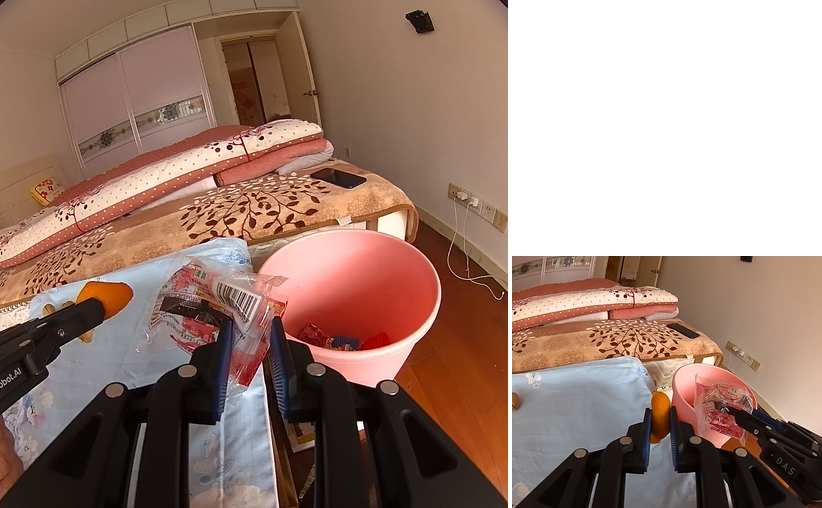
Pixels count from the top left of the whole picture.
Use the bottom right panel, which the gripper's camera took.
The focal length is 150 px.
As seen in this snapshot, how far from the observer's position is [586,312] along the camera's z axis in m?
0.511

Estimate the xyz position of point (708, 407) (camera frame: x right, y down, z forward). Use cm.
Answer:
(4.6, 2.8, 15.8)

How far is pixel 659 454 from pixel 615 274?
3.678 meters

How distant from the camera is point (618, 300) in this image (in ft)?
1.796

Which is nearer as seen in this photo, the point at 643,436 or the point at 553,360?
the point at 643,436

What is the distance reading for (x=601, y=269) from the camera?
208.1 cm

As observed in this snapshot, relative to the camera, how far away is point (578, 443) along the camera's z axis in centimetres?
20.0

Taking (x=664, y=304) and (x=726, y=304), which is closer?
(x=664, y=304)

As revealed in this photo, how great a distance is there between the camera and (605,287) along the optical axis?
1.045 metres

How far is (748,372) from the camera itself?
128.8 cm

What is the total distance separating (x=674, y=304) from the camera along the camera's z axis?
0.731 m

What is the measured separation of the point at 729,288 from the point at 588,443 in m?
1.667

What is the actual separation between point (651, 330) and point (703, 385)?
0.484 meters

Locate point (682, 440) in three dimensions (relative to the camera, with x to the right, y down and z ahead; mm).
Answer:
(9, 33, 80)

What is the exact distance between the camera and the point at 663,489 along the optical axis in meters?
0.176

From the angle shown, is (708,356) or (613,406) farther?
(708,356)

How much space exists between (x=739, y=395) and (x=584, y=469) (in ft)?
0.544
